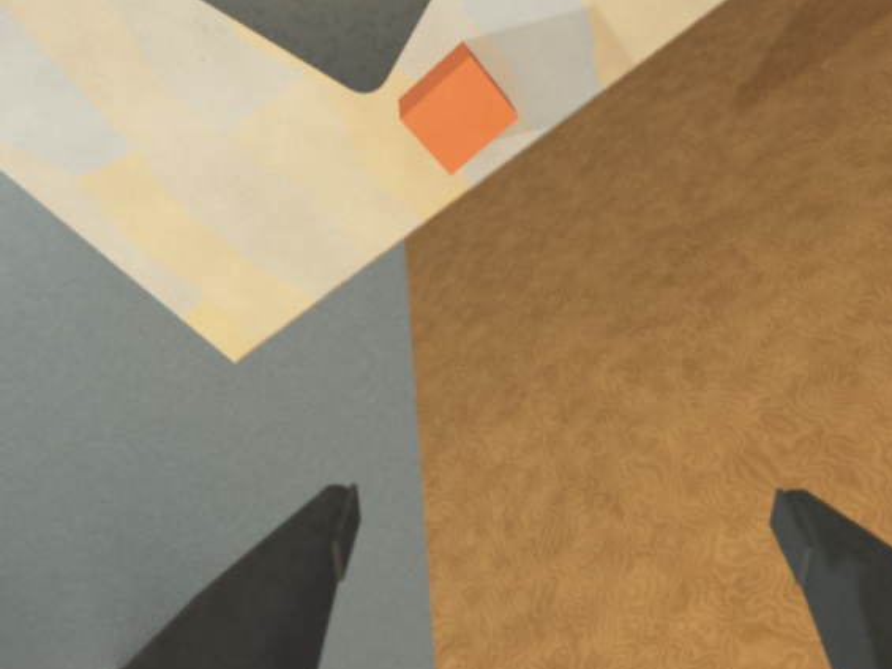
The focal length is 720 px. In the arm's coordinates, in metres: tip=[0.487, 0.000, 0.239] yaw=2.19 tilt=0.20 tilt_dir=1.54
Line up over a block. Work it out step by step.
Block: at (457, 109)
Spot straight below the gripper: (452, 125)
Gap right in the image ≈ 0.002 m
Gap up in the image ≈ 0.007 m
Image right, in the arm's axes = (cos(yaw), sin(yaw)) = (cos(2.19), sin(2.19)) = (-0.580, 0.814)
Image up, in the arm's axes = (-sin(yaw), cos(yaw)) = (-0.814, -0.580)
Move = gap right * image right + gap up * image up = 0.002 * (-0.580, 0.814) + 0.007 * (-0.814, -0.580) = (-0.007, -0.002) m
Target = tip + move = (0.487, 0.000) + (-0.007, -0.002) = (0.480, -0.002) m
Distance to move = sqrt((-0.007)^2 + (-0.002)^2) = 0.007 m
Lined up already (within 0.02 m)? 0.007 < 0.02, so yes
